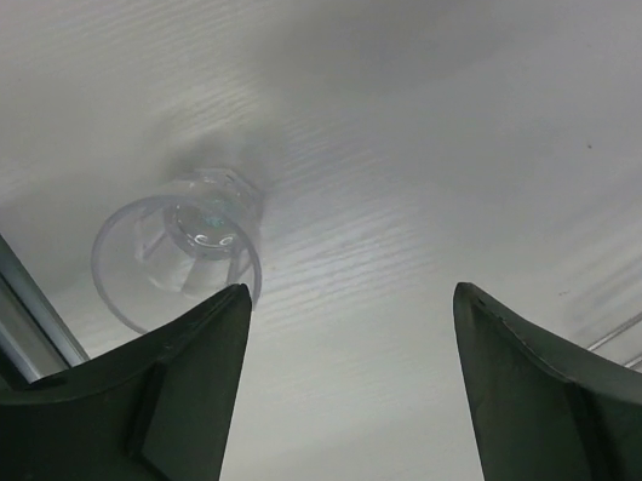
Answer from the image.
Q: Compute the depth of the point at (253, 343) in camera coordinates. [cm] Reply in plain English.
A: The depth of the point at (253, 343) is 28.5 centimetres.
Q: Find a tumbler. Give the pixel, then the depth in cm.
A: (179, 247), 26.1 centimetres
